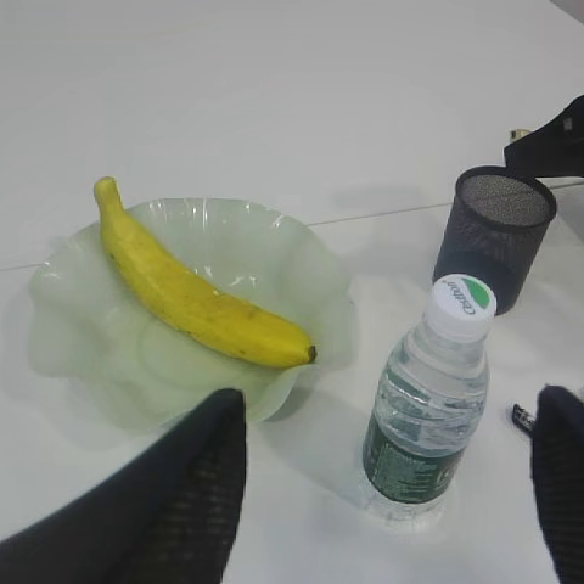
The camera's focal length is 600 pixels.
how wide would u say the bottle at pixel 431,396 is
2.2in.

